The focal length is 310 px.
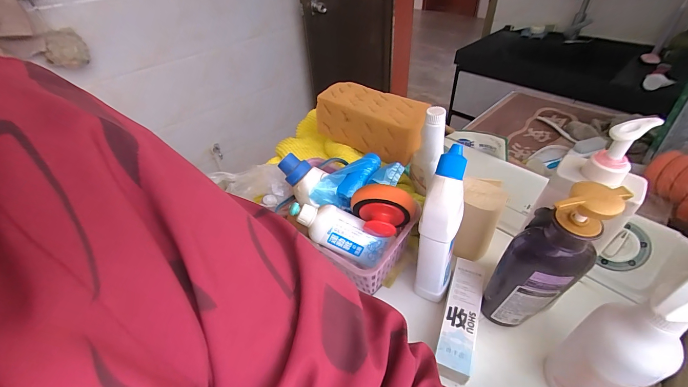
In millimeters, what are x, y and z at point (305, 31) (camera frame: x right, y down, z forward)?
(-240, -1005, 1906)

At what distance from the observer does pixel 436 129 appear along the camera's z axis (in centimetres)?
49.6

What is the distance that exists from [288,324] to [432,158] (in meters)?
0.420

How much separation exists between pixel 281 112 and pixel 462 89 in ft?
3.573

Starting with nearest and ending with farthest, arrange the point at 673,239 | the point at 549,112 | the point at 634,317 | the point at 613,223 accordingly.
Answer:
the point at 634,317 → the point at 613,223 → the point at 673,239 → the point at 549,112

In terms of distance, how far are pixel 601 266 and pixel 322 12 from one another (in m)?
1.775

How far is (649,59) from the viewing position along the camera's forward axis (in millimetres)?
1244

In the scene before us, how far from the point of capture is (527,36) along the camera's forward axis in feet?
5.366

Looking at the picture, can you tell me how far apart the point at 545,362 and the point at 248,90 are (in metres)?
1.924

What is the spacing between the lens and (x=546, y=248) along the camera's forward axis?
31.9cm

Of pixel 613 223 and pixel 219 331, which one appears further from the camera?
pixel 613 223

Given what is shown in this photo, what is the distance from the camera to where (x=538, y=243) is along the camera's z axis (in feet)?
1.062

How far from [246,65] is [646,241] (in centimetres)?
187.2

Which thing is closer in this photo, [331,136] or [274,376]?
[274,376]

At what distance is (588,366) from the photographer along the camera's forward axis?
0.319 m

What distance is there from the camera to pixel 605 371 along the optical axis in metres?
0.300

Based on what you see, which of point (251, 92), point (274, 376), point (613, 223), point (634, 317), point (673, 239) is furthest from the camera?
point (251, 92)

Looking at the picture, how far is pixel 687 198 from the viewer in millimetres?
603

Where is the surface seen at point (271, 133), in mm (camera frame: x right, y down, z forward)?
(-468, -388, 1994)

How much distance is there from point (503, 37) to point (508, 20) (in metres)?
0.096

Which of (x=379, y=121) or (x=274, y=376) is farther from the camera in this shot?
(x=379, y=121)

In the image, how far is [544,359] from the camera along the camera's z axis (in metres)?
0.405

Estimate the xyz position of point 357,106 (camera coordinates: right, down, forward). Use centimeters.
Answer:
(2.6, -16.8, 59.4)
